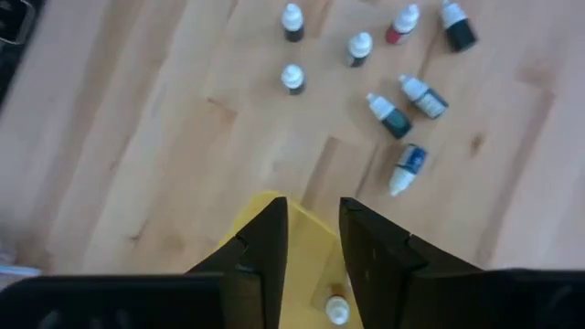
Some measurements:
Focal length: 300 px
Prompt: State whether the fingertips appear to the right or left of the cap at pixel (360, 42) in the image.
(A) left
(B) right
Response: A

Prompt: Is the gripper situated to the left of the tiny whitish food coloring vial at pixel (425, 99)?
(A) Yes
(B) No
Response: A

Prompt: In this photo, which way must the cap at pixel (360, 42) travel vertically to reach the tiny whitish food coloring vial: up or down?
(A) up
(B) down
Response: B

